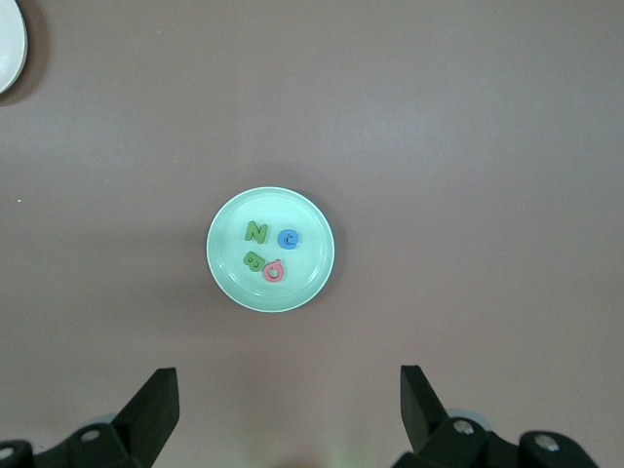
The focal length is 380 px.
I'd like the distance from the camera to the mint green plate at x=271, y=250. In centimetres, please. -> about 60.4cm
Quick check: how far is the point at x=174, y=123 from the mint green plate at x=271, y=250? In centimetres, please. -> about 24.8cm
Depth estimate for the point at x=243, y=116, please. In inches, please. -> about 22.7in
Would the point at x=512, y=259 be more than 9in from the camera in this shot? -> yes
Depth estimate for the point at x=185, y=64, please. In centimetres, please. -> about 56.8cm
